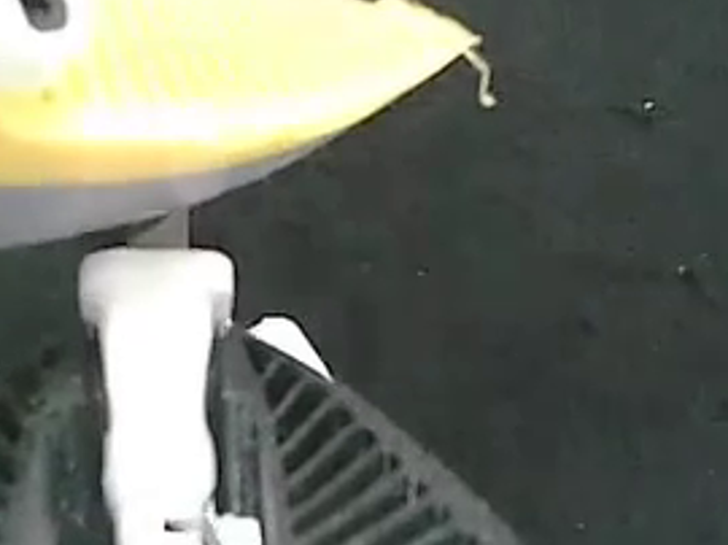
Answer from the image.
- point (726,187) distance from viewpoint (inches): 9.8
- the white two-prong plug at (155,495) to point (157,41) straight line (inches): 1.7
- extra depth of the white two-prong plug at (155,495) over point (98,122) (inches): 0.9
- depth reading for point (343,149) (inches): 9.1
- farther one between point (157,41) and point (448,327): point (448,327)
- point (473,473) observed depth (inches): 8.9
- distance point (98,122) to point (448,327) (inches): 5.6
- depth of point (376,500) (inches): 4.0
